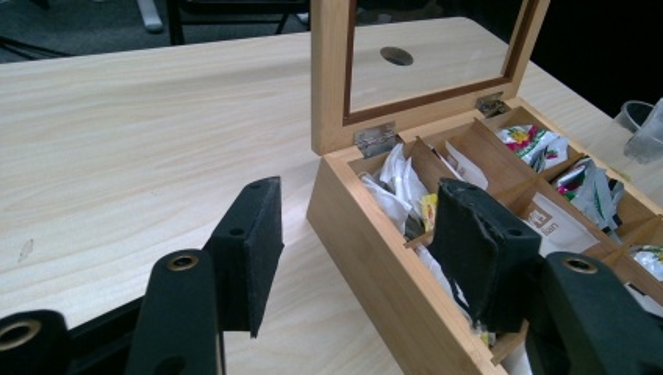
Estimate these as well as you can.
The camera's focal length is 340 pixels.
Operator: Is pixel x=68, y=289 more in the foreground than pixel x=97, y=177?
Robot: yes
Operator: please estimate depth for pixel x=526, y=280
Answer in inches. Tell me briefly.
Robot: Approximately 2.9 inches.
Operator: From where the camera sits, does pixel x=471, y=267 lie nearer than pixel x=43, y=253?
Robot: yes
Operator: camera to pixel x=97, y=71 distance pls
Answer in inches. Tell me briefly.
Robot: Estimated at 13.5 inches.
